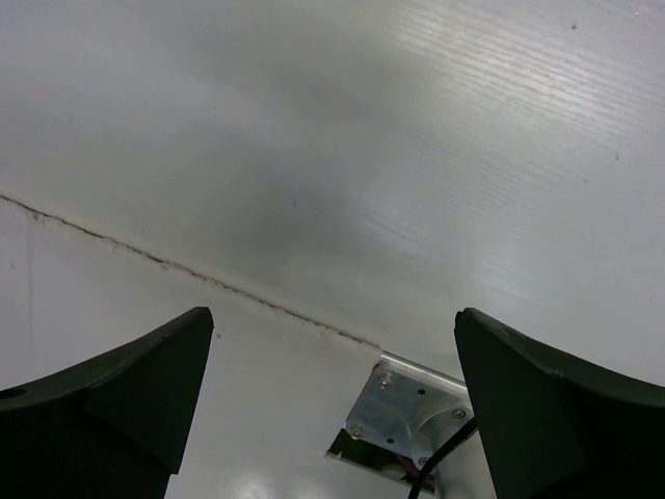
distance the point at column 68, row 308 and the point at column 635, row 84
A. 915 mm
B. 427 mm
B.

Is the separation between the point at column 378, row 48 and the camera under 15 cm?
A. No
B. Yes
A.

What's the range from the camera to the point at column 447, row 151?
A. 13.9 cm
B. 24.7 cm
B.

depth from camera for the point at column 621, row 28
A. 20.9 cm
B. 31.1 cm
A.

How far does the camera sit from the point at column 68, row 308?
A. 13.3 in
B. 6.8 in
A.

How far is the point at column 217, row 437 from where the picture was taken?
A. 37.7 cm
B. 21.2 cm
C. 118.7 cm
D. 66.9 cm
A.

